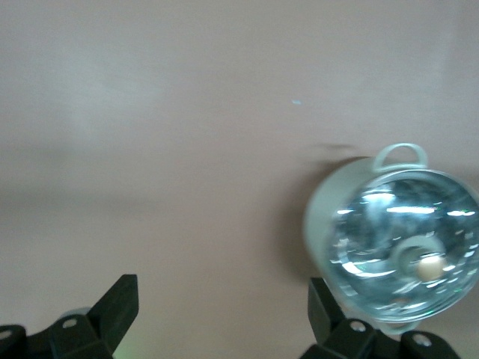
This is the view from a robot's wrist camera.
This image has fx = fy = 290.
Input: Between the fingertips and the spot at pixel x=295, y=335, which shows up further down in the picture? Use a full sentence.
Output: In the picture, the spot at pixel x=295, y=335 appears further down.
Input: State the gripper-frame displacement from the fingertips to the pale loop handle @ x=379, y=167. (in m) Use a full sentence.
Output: The arm brings its fingertips to the pale loop handle @ x=379, y=167 by translating the gripper 0.216 meters to the right, 0.061 meters up and 0.273 meters forward.
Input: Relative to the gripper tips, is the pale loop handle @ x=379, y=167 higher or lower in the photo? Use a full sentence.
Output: The pale loop handle @ x=379, y=167 is higher in the photo.
